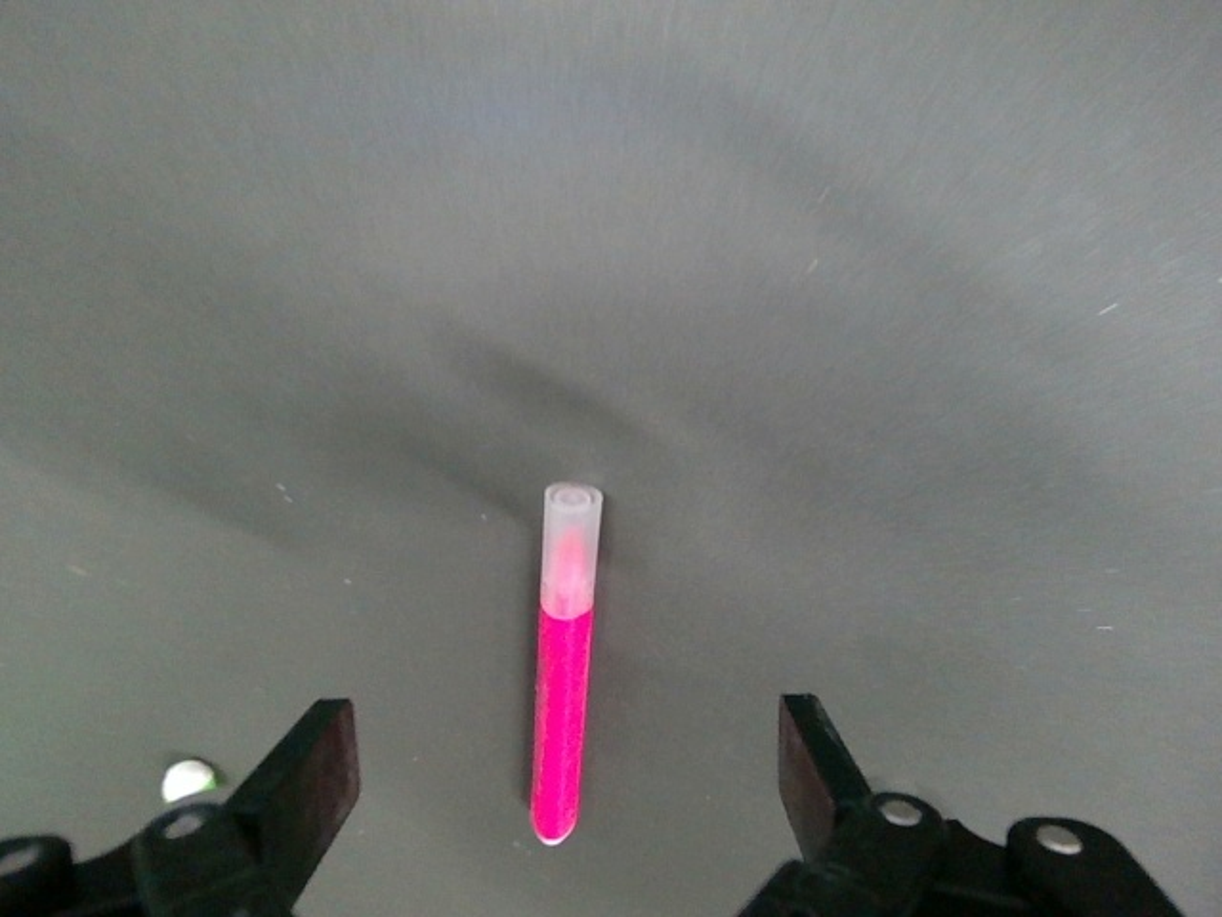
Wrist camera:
[INFO] the pink marker depth from viewpoint: 22 cm.
